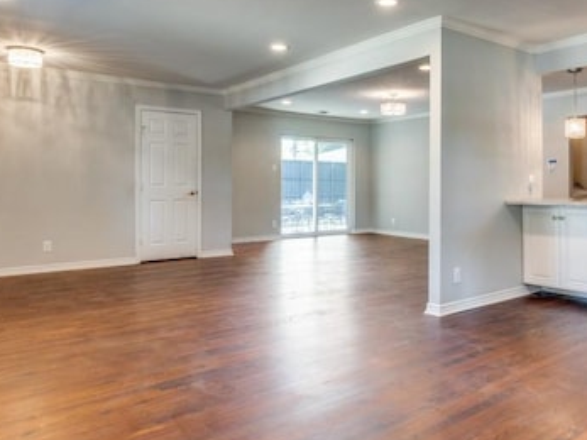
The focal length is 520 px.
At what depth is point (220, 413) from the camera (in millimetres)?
2642

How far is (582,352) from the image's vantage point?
10.5ft

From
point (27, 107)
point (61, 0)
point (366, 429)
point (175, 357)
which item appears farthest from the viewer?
point (27, 107)

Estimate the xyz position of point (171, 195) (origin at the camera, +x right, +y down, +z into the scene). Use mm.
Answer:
(-1677, -371, 7672)

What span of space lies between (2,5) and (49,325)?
8.39ft

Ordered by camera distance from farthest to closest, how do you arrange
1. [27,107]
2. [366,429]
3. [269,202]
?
1. [269,202]
2. [27,107]
3. [366,429]

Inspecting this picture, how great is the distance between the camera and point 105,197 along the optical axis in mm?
7212

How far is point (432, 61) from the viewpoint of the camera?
13.8ft

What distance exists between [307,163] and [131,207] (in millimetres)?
4149

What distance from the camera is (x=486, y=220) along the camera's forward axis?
14.9 feet

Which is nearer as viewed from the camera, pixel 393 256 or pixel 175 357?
pixel 175 357

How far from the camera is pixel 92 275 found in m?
6.61

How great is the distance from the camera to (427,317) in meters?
4.19

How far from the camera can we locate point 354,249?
336 inches

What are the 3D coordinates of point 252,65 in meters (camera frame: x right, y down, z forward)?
(-0.45, -1.83, 6.10)

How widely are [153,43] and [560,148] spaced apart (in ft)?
18.6

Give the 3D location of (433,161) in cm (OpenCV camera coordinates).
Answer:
(120, -50, 425)

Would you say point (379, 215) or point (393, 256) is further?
point (379, 215)

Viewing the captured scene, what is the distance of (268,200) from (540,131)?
601 centimetres

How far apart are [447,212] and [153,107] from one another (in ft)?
15.7

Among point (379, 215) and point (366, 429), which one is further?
point (379, 215)

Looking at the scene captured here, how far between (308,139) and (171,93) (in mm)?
3563

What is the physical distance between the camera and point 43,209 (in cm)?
685
